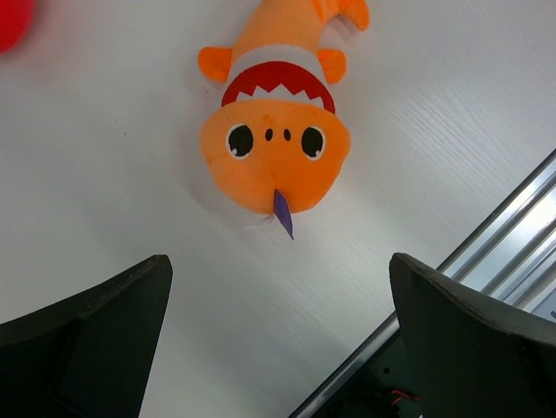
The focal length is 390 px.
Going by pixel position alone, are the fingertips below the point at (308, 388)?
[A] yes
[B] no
B
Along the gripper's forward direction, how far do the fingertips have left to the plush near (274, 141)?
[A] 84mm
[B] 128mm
B
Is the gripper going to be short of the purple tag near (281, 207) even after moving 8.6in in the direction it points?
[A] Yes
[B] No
B
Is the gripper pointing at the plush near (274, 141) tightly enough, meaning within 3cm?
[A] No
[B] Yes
A
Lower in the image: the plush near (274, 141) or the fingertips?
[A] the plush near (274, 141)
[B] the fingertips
B
